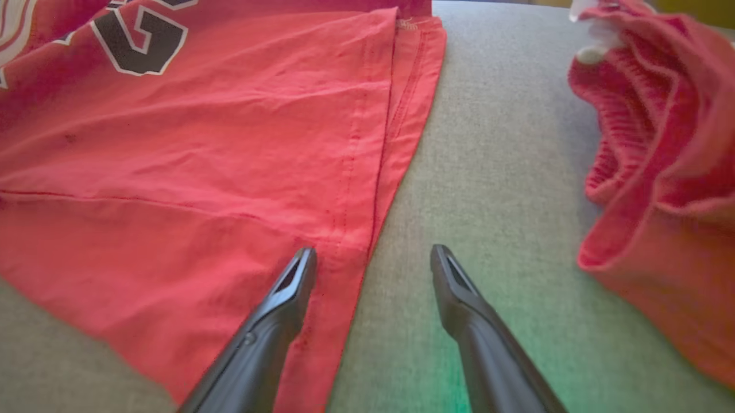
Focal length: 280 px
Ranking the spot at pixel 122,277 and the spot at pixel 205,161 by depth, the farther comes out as the spot at pixel 205,161.
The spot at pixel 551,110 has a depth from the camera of 148mm.
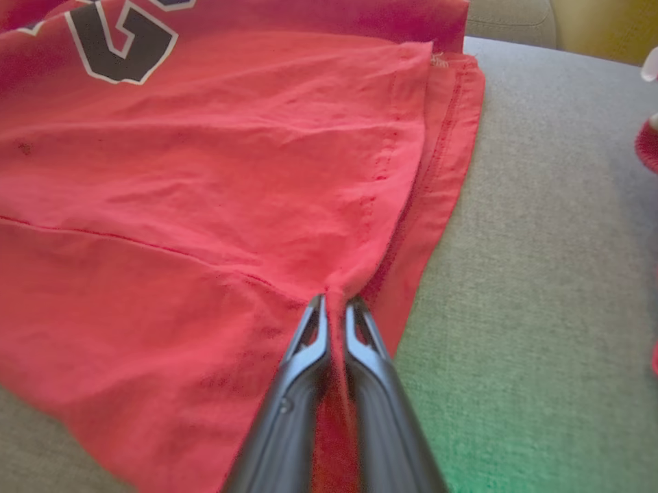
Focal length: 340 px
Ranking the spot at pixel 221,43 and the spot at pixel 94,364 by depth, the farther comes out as the spot at pixel 221,43.
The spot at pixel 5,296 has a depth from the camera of 116mm.
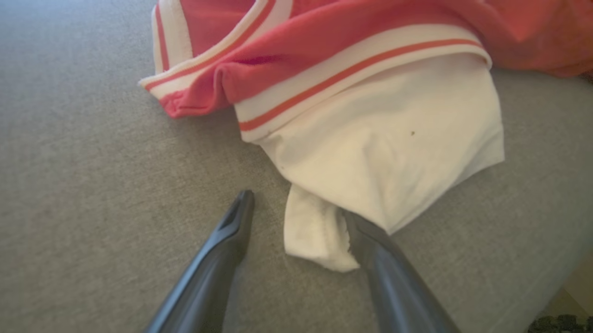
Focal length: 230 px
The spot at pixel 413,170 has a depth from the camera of 95mm.
